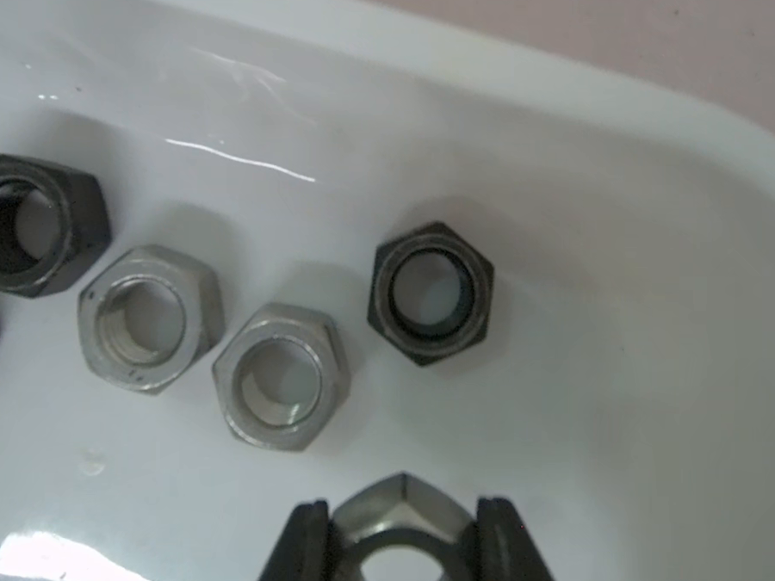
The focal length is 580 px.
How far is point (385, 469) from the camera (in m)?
0.123
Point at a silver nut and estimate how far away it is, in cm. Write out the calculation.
Position in the image: (137, 367)
Edge pixels: (107, 268), (190, 364)
Apparent size = sqrt((190 - 107)^2 + (364 - 268)^2) = 127 px
Actual size: about 2.3 cm
Depth = focal length * actual size / apparent size = 580 * 2.3 / 127 = 10.5 cm
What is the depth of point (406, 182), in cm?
12.3
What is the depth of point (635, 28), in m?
0.127
